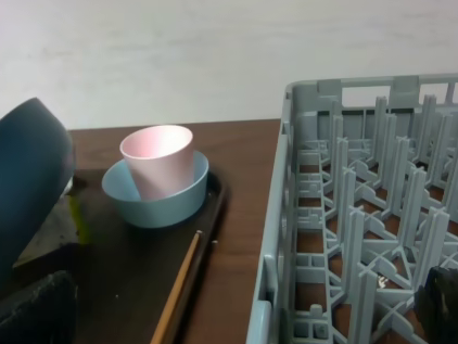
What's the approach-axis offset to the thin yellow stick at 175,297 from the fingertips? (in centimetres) 14.9 centimetres
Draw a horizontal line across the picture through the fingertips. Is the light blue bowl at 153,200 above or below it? Above
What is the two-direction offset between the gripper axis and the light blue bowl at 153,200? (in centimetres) Left 9.0 centimetres; down 9.9 centimetres
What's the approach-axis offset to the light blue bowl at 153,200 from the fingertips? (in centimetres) 23.4 centimetres
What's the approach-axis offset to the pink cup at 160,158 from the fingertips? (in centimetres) 24.2 centimetres
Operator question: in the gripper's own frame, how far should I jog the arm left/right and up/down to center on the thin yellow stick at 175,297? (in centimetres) Left 5.6 centimetres; down 14.4 centimetres
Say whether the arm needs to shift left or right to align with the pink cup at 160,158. Left
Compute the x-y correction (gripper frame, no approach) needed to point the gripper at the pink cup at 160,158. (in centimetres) Left 8.1 centimetres; down 5.8 centimetres
